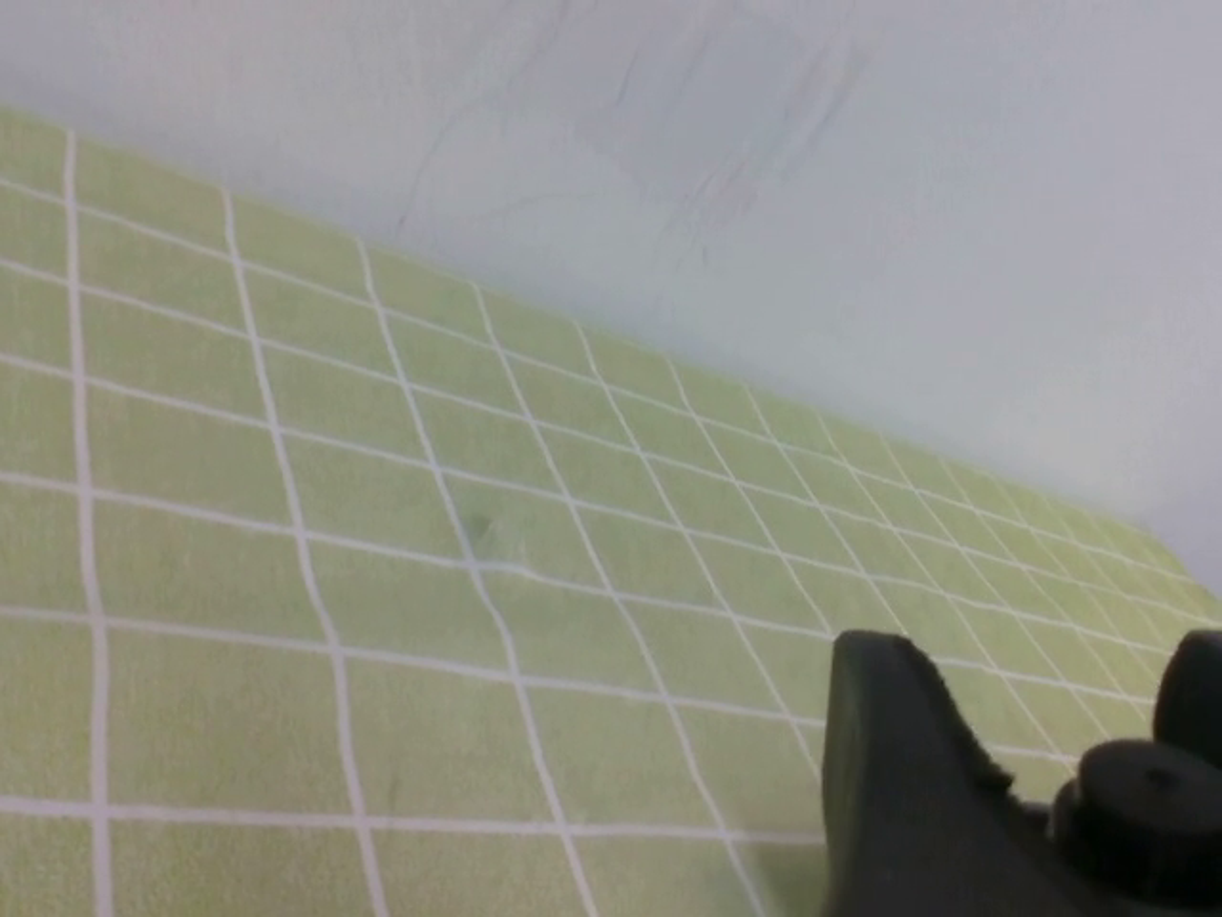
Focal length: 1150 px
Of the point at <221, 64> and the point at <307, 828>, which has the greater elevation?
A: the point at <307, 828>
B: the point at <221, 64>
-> B
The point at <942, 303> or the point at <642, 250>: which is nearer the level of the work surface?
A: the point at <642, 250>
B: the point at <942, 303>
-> A
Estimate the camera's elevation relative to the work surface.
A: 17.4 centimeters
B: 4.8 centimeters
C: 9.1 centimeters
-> A
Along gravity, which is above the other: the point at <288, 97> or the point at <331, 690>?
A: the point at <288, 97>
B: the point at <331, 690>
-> A
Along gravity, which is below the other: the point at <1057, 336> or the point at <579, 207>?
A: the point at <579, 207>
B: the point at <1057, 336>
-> A
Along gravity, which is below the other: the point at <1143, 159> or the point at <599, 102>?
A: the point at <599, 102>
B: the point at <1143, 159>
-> A
